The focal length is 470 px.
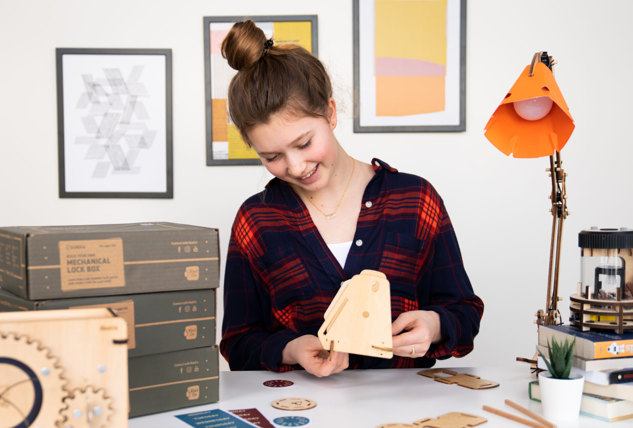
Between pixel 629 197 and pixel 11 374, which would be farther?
pixel 629 197

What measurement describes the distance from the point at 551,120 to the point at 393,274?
534 mm

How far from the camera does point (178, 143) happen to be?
2.04 m

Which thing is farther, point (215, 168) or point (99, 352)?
point (215, 168)

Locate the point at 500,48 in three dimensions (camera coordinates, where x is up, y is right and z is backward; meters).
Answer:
(0.71, 0.78, -2.02)

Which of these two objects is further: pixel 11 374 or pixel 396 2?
pixel 396 2

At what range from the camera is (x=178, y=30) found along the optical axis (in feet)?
6.60

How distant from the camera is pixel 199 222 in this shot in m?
2.07

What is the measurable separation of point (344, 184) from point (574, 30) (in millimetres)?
1384

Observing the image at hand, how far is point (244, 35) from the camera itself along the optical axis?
1152 mm

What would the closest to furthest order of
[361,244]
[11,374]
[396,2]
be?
[11,374]
[361,244]
[396,2]

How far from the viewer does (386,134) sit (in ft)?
6.70

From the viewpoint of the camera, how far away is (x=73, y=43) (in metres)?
2.01

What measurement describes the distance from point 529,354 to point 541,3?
4.94 feet

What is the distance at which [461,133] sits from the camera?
2.04 meters

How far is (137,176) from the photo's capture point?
2039 mm

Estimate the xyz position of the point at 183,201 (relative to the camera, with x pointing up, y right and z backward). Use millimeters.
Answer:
(53, -580, -2059)

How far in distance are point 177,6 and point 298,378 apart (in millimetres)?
1669

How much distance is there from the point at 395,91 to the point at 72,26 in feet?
4.59

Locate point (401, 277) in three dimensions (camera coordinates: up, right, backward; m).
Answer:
(-0.17, 0.23, -1.26)

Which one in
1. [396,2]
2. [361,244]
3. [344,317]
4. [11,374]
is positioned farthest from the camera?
[396,2]

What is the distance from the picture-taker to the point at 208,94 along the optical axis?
202 cm

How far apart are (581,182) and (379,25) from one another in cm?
111
